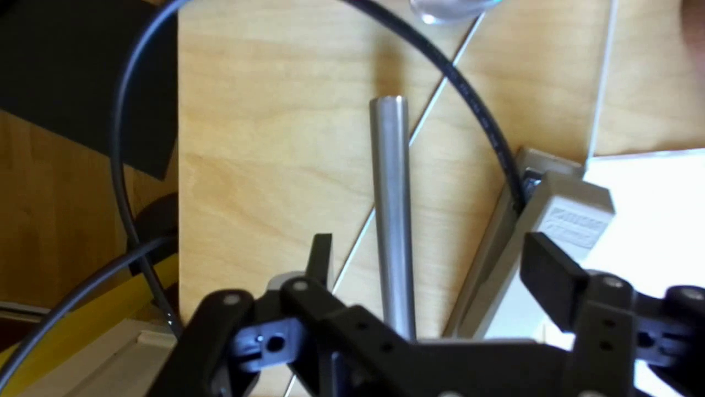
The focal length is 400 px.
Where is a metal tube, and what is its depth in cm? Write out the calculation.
Position in the image: (388, 106)
Edge pixels: (376, 219), (410, 218)
Size in the image = sqrt((410 - 376)^2 + (219 - 218)^2) = 34 px
Actual size: about 2.0 cm
Depth = focal length * actual size / size in the image = 400 * 2.0 / 34 = 23.5 cm
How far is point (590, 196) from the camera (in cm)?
19.1
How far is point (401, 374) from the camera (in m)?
0.076
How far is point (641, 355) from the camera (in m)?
0.114
